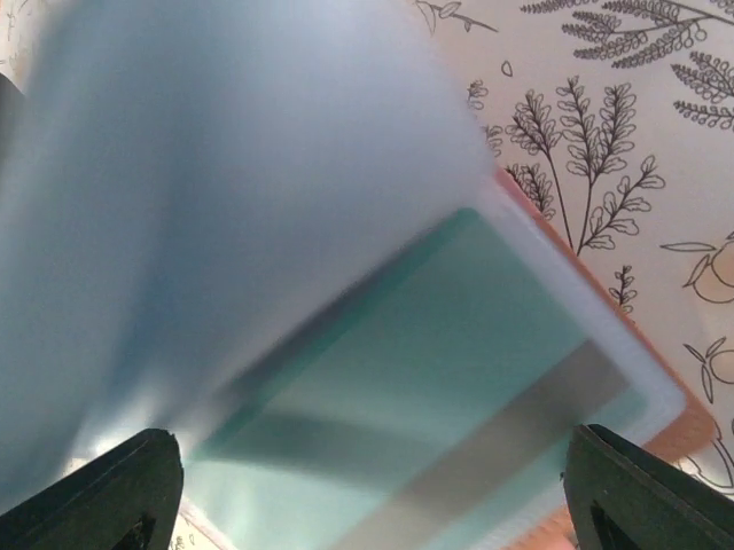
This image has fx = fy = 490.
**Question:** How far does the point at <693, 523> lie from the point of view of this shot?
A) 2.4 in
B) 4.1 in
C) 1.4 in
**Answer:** A

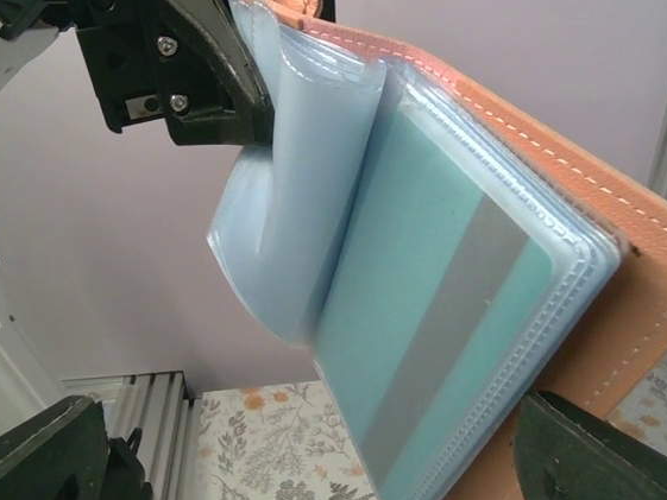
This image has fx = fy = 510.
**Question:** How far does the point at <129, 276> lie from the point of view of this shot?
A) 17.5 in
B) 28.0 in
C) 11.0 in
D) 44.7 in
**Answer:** B

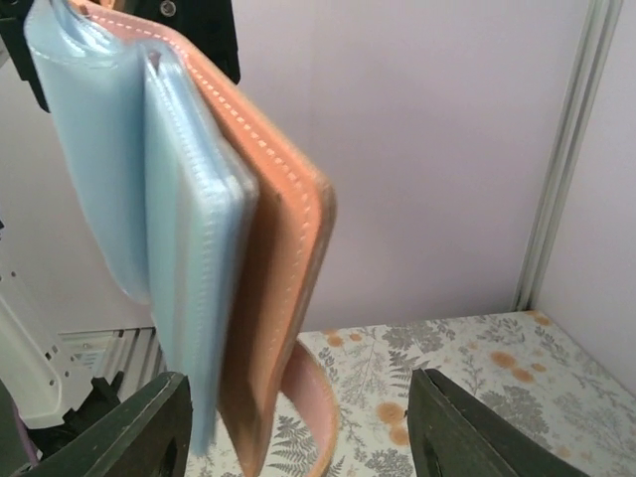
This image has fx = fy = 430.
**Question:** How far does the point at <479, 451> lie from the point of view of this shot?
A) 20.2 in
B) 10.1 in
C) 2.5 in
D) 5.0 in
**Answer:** C

